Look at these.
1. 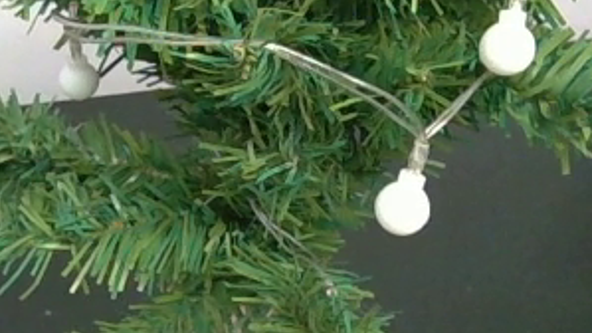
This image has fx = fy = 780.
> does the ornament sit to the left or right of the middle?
Right
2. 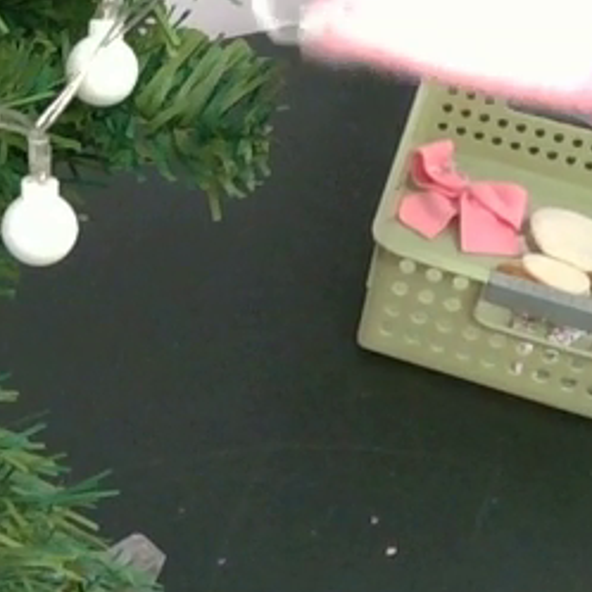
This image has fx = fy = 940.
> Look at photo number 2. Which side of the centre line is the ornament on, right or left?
Left
